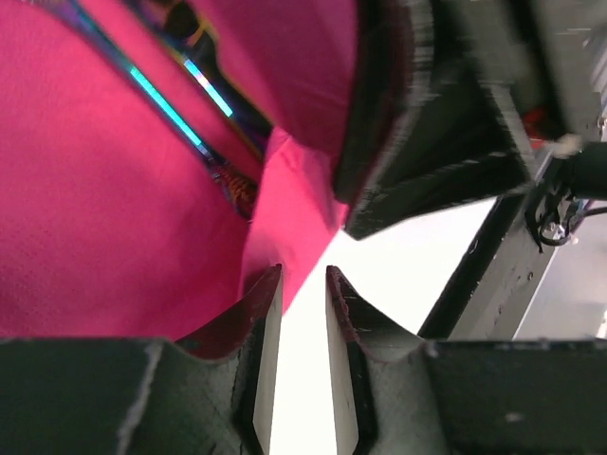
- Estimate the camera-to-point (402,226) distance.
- Around 9.6 in
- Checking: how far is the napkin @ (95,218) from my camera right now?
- Around 5.0 in
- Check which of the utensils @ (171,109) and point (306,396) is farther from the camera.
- Point (306,396)
